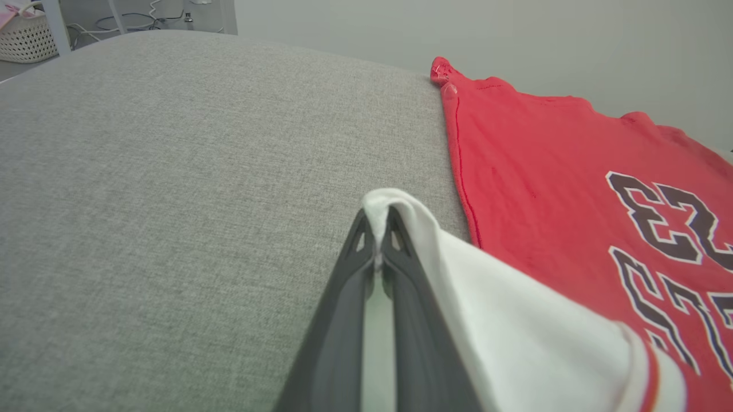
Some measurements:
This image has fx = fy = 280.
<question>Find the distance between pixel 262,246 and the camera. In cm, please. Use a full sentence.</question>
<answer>From where the picture was taken, pixel 262,246 is about 13.1 centimetres away.</answer>
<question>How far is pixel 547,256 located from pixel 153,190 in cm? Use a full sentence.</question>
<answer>Going straight from pixel 547,256 to pixel 153,190 covers 21.1 centimetres.</answer>
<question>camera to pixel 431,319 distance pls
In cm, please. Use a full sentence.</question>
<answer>In camera coordinates, pixel 431,319 has a depth of 6.4 centimetres.</answer>
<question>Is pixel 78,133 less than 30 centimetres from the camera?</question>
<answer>yes</answer>
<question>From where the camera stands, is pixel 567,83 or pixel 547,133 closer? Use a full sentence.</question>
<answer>Looking at pixel 567,83 and pixel 547,133, the camera sits closer to pixel 547,133.</answer>
